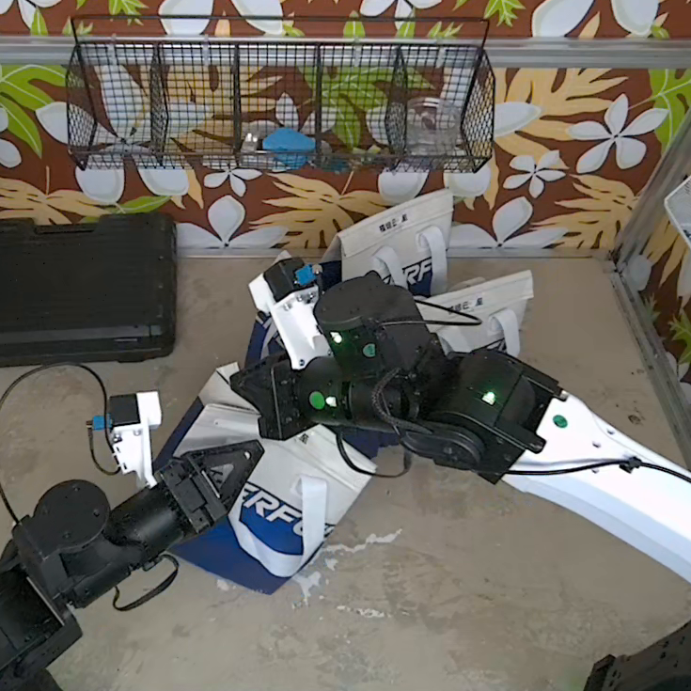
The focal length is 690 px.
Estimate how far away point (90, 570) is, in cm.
54.0
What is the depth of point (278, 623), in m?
0.84
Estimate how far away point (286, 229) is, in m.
1.25
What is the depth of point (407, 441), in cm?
48.5
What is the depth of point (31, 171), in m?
1.13
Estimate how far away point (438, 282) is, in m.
1.00
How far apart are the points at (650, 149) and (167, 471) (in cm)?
95.9
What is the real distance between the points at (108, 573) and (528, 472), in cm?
34.6
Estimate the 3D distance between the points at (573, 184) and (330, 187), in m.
0.41
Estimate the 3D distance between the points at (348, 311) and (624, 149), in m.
0.86
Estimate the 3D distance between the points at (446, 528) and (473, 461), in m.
0.50
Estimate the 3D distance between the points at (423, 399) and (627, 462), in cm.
13.5
